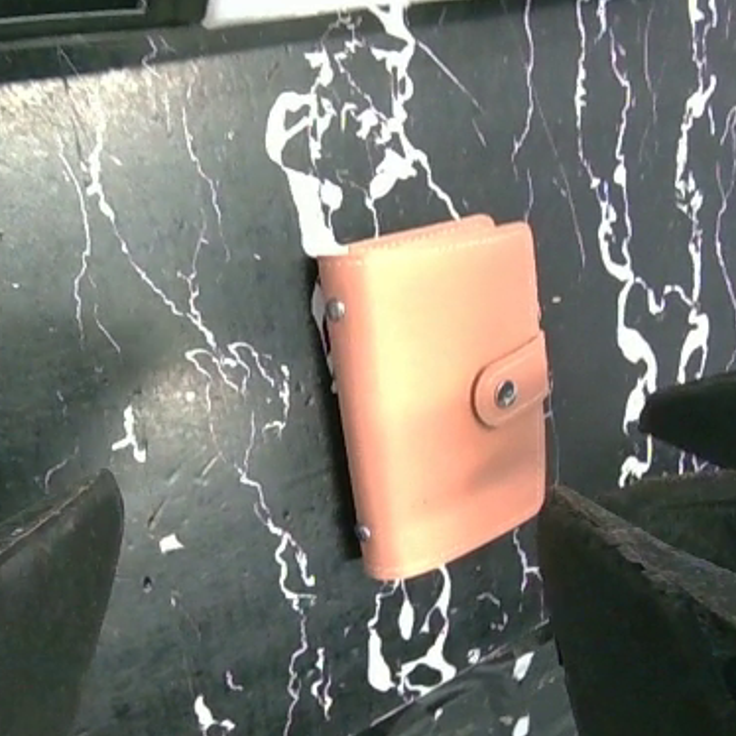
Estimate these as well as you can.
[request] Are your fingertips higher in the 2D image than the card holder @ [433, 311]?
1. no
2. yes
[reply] 1
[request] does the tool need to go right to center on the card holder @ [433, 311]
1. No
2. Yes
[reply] 2
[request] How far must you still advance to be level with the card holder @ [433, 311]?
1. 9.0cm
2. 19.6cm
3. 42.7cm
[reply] 1
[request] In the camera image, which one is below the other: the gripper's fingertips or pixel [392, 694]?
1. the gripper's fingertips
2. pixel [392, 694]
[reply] 2
